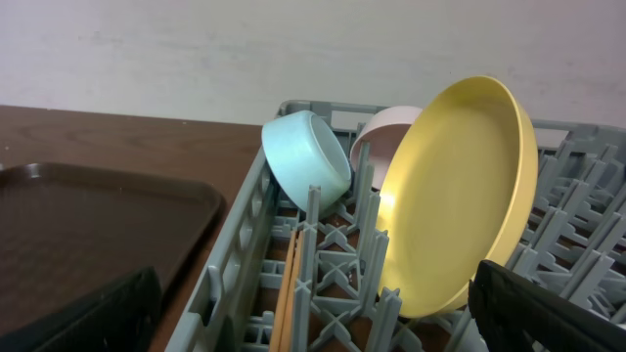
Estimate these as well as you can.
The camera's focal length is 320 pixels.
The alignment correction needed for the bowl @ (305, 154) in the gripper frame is 0.2 in to the left and 1.5 in down.
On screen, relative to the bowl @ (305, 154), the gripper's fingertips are lower.
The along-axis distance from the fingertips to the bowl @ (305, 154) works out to 8.3 in.
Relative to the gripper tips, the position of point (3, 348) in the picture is lower.
